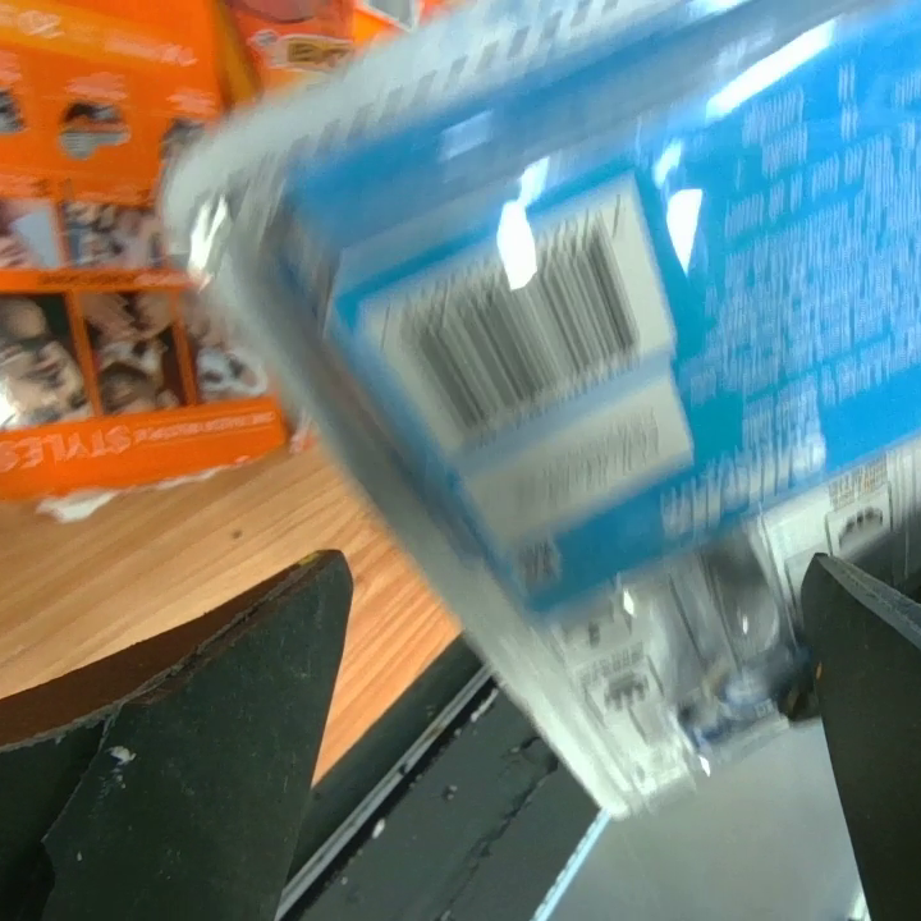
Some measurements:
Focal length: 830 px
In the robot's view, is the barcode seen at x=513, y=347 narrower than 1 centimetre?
nope

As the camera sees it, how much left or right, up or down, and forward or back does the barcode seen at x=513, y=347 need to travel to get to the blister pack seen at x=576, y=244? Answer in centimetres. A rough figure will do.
1 right, 1 up, 0 back

